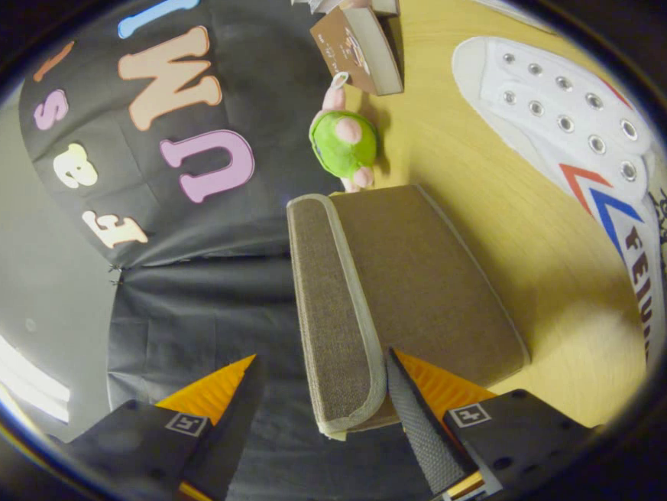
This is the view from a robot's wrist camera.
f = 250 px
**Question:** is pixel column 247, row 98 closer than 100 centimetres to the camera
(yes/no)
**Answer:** Yes.

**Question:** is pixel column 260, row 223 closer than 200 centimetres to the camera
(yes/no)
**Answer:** Yes.

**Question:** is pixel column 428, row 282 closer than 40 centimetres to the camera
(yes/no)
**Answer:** Yes.

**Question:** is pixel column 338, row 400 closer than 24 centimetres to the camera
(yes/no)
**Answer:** Yes.

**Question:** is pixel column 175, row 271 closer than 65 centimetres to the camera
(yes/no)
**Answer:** No.

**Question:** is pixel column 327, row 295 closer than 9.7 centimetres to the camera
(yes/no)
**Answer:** No.

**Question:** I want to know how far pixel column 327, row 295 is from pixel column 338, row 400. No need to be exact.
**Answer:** 9 centimetres.

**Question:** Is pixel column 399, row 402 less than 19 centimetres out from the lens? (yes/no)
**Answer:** Yes.

